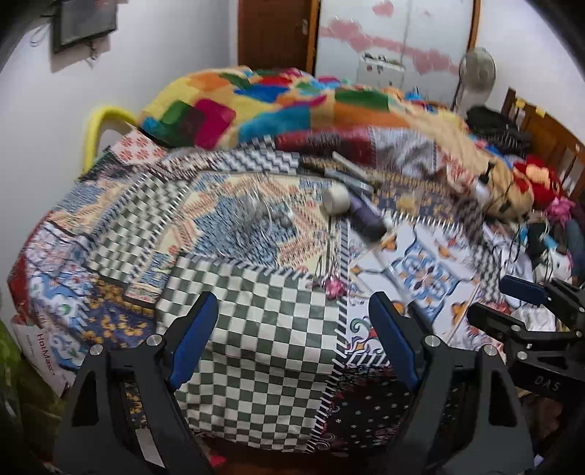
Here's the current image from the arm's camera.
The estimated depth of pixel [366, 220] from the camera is 27 centimetres.
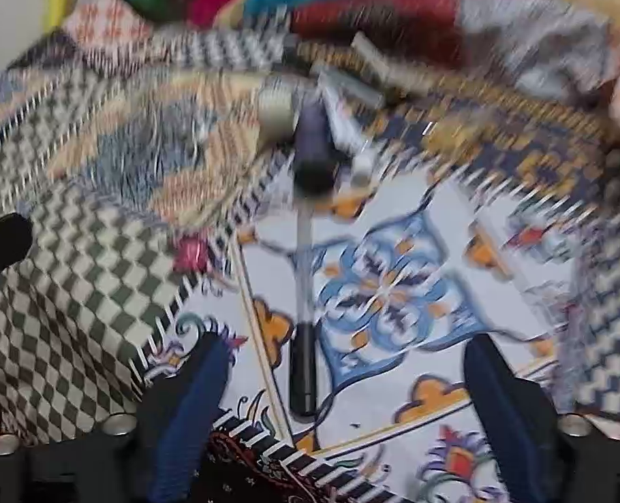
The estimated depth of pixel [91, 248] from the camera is 28 centimetres.
